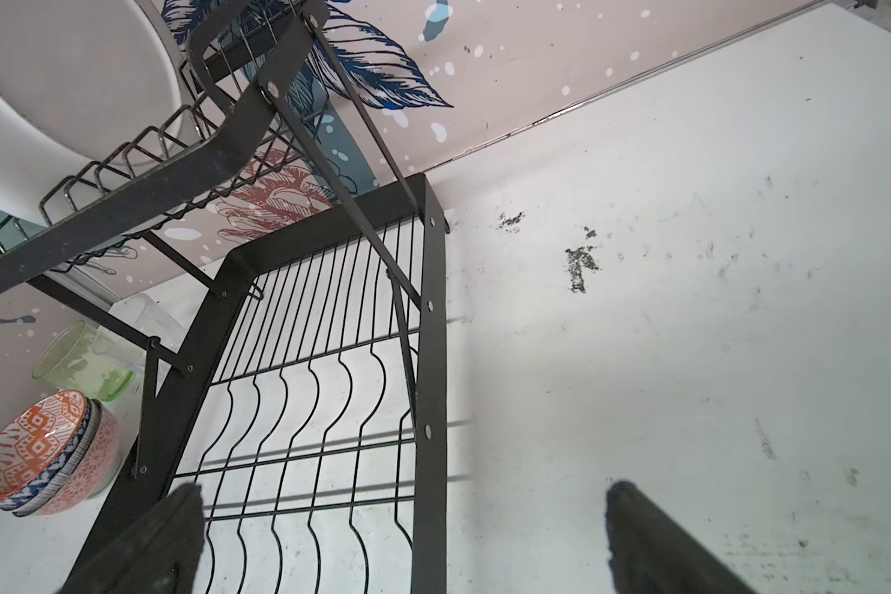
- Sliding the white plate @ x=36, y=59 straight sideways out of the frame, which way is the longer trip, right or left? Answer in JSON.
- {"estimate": "right"}
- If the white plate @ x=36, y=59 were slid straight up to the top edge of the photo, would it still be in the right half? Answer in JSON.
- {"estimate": "no"}
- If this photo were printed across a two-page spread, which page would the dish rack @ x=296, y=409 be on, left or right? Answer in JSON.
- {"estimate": "left"}
